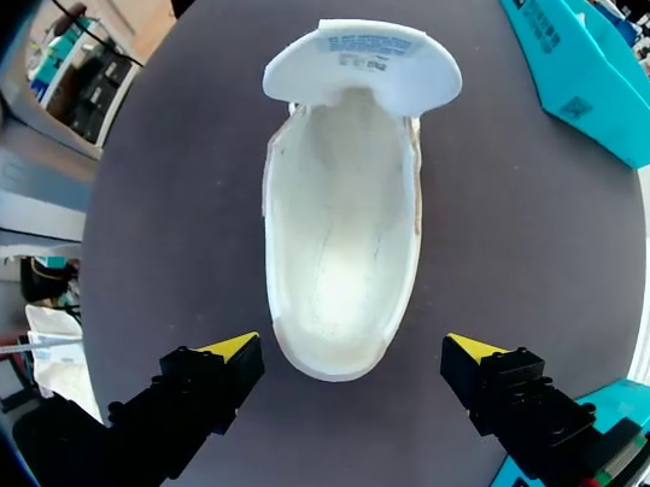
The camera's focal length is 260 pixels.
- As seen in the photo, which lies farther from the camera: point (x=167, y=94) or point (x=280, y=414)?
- Point (x=167, y=94).
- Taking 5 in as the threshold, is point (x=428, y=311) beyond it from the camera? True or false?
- True.
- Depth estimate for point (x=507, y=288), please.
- 8.0 in.
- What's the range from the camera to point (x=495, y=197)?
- 8.4 in.
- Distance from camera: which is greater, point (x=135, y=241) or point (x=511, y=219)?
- Point (x=135, y=241).
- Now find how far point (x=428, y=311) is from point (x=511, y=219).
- 5.2 in.
